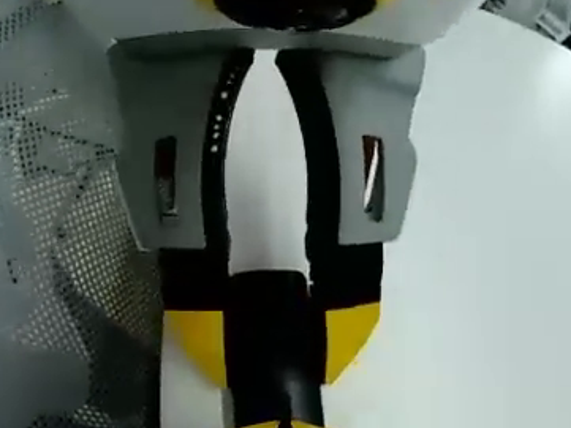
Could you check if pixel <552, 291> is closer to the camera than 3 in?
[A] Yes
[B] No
B
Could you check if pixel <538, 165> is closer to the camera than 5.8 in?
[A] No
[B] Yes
A
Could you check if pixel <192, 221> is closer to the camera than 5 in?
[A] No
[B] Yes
B
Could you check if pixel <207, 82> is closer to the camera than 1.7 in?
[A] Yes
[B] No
B
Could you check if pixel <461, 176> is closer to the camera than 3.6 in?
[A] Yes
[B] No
B
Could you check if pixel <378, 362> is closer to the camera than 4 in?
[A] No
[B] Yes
A
